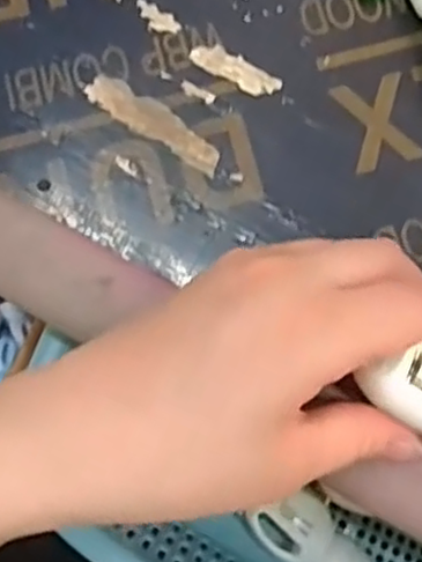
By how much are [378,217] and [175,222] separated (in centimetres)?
7.7

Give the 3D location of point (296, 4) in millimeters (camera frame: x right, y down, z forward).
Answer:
(34, -112, 300)

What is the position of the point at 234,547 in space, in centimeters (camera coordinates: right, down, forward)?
(1.2, 13.1, 39.5)

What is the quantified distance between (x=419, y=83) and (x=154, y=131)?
10.6 cm

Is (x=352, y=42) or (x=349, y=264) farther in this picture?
(x=352, y=42)

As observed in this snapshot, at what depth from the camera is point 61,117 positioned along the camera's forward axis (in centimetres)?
29.7

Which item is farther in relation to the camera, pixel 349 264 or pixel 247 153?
pixel 247 153

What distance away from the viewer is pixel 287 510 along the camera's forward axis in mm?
395

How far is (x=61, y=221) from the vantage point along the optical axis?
28.9 centimetres

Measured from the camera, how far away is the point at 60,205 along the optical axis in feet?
0.957

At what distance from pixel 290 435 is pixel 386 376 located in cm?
3.9

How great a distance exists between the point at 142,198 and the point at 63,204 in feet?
0.098

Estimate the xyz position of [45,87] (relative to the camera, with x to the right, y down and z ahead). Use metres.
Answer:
(-0.065, -0.076, 0.299)

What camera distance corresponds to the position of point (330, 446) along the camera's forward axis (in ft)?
0.767

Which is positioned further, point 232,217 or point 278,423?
point 232,217

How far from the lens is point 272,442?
219mm

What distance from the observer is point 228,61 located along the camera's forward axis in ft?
0.977

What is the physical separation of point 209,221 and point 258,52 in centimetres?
7.1

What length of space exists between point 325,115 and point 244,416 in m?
0.135

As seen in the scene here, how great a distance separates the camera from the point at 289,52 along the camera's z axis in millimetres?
296

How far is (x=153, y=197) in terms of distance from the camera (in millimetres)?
292
